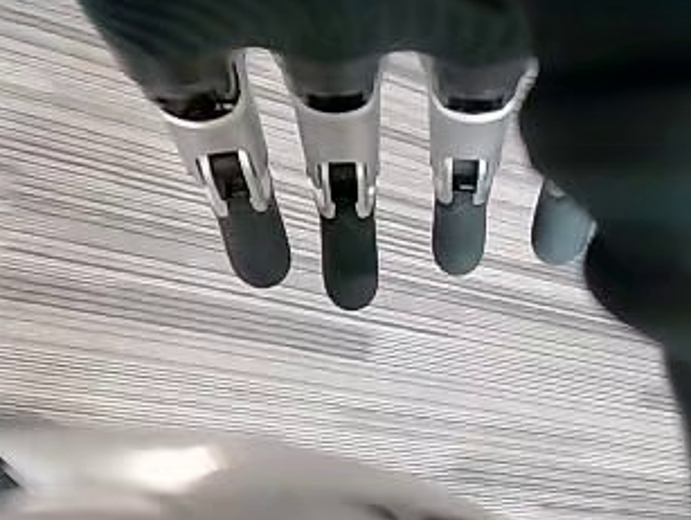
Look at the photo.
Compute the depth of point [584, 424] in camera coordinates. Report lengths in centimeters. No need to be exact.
roughly 66 cm
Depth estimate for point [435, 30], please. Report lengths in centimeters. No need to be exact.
roughly 8 cm
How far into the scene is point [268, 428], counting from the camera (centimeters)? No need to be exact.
roughly 55 cm
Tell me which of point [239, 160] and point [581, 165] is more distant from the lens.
point [239, 160]
